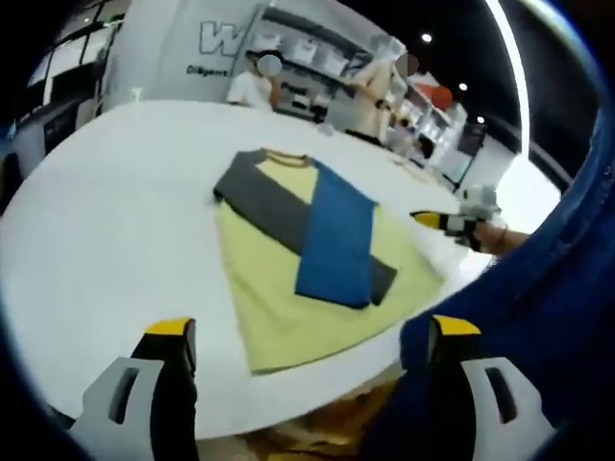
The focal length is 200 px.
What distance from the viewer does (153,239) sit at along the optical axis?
177mm

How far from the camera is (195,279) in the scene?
0.169m

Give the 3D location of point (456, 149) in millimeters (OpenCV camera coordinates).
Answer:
(1642, -920, 1749)

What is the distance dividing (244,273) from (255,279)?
1.3cm

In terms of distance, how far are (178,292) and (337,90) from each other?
331.7cm

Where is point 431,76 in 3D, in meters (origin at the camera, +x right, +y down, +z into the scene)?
(2.498, -3.215, 2.768)

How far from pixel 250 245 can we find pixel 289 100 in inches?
114.48

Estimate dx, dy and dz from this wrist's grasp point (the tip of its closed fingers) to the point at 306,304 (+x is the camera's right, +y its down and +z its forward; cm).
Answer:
(-0.4, 2.5, 7.3)

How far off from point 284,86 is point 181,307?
117.96 inches

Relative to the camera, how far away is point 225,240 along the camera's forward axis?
0.217m

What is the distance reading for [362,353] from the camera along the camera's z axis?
0.175 metres

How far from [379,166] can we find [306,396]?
90.2 cm

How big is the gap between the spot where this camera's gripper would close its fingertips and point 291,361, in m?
0.066

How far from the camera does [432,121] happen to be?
3.219 meters

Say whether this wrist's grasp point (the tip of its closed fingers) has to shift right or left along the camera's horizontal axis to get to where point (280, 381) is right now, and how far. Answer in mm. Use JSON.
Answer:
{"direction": "left", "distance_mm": 23}

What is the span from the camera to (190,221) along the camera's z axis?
22.1cm

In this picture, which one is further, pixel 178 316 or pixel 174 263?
pixel 174 263

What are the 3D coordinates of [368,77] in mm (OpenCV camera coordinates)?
(429, -1165, 1187)

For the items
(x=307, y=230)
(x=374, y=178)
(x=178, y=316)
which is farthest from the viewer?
(x=374, y=178)

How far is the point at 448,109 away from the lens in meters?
3.324

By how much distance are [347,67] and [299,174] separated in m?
3.049

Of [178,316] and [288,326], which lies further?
[288,326]

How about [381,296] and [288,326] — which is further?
[381,296]

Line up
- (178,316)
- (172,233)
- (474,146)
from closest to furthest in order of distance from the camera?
(178,316) → (172,233) → (474,146)

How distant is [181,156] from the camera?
0.326m

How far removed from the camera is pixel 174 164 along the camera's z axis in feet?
0.976

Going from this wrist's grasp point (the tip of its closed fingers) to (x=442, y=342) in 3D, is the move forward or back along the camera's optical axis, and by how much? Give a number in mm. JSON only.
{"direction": "back", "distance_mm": 55}
